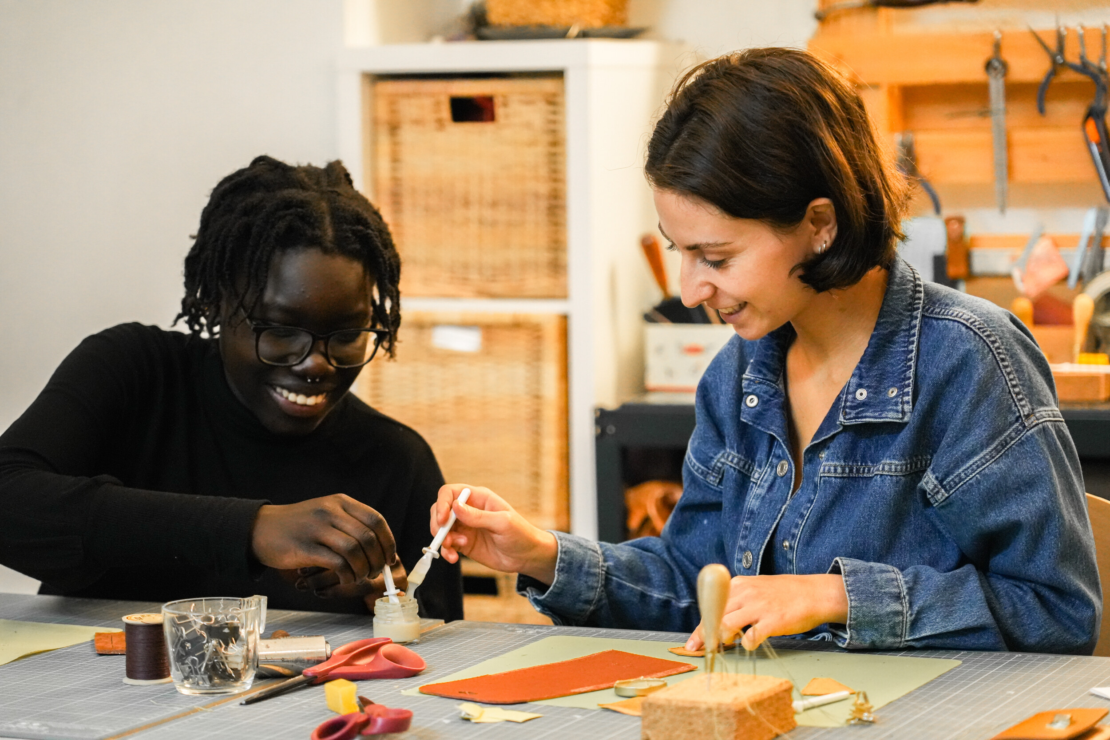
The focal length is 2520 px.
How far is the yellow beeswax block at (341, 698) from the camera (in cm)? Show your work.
Edge pixels: (325, 697), (357, 697)
Actual span: about 2.4 cm
Span in the image = 357 - 325 = 32 px
Distance from the camera = focal length * actual span / span in the image = 2520 * 2.4 / 32 = 189.0 cm
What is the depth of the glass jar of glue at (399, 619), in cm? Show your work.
Edge pixels: (396, 595), (396, 642)
Actual span: about 4.0 cm
Span in the image = 642 - 595 = 47 px
Distance from the camera = focal length * actual span / span in the image = 2520 * 4.0 / 47 = 214.5 cm
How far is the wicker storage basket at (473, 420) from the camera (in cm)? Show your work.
Edge pixels: (541, 314), (543, 527)
Actual span: about 26.3 cm
Span in the image = sqrt((543 - 541)^2 + (527 - 314)^2) = 213 px
Distance from the camera = focal length * actual span / span in the image = 2520 * 26.3 / 213 = 311.2 cm
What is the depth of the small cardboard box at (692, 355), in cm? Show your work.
Edge pixels: (644, 333), (734, 333)
Actual span: about 11.2 cm
Span in the image = 734 - 644 = 90 px
Distance from the camera = focal length * actual span / span in the image = 2520 * 11.2 / 90 = 313.6 cm
